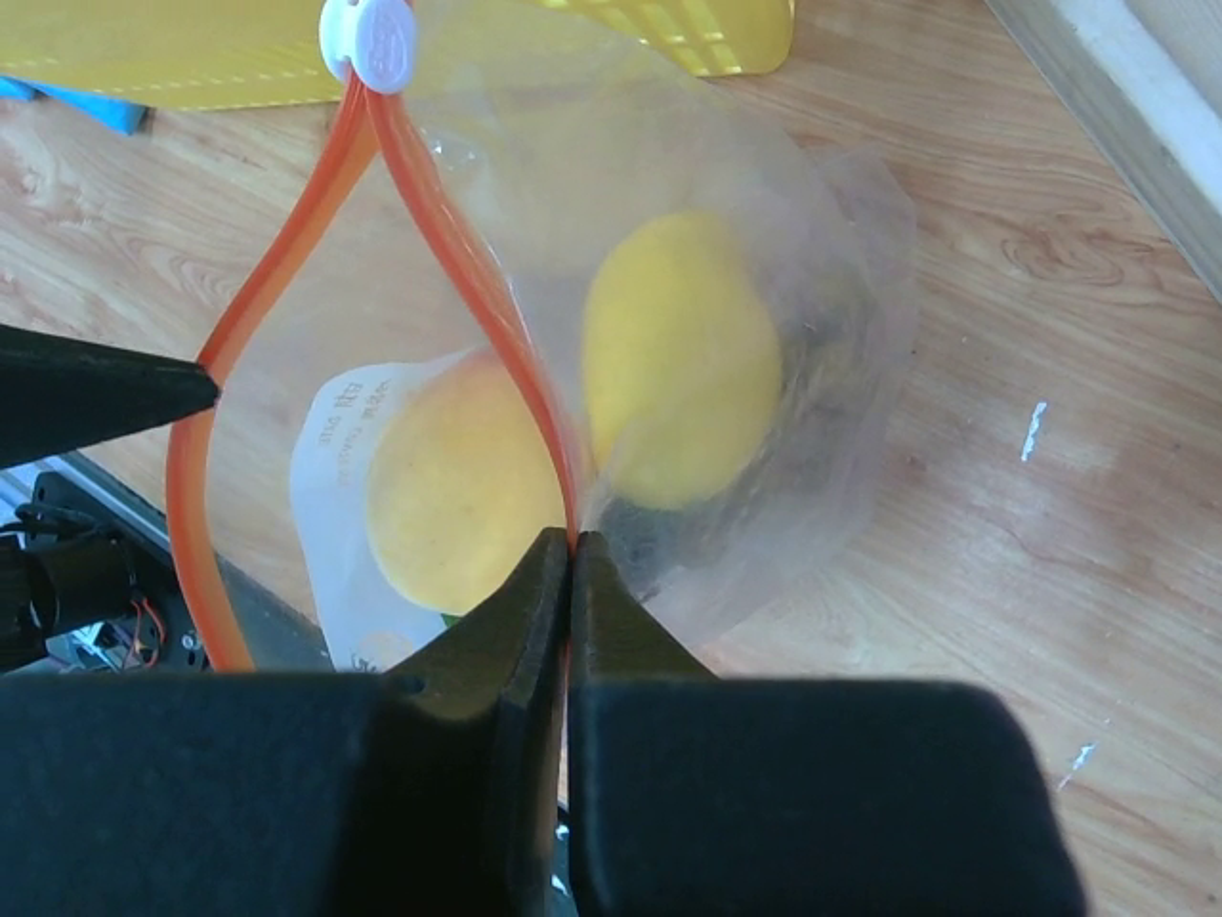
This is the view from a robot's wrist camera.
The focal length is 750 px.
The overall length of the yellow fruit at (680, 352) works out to 97 mm.
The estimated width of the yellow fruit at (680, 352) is 63 mm.
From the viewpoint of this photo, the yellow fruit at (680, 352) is 231 mm away.
